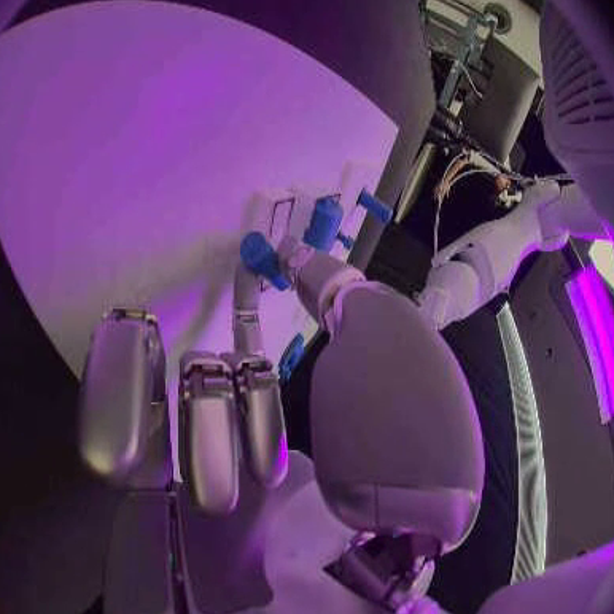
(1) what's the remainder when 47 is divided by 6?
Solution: The remainder is 5, since 6 times 7 is 42.
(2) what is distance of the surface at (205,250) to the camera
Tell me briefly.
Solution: Approximately 10.1 cm.
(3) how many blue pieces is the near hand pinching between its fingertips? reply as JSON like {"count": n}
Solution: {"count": 1}
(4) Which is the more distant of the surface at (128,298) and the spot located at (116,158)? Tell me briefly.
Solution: The surface at (128,298), I'd say.
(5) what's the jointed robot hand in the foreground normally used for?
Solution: It's used for grasping and manipulating objects.
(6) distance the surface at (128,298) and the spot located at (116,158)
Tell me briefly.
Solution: Roughly 4.7 cm in a straight line.
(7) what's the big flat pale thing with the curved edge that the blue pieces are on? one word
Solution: Table
